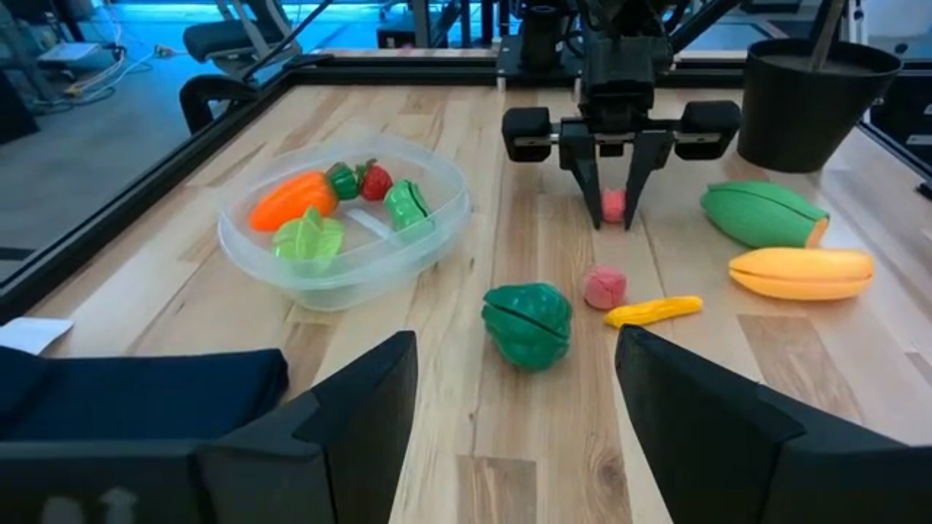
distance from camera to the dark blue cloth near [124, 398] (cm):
25.3
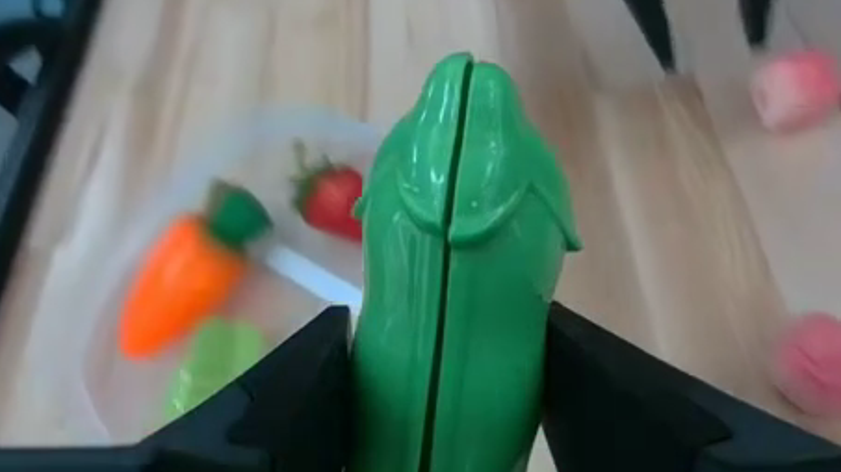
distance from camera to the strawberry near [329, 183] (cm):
26.4
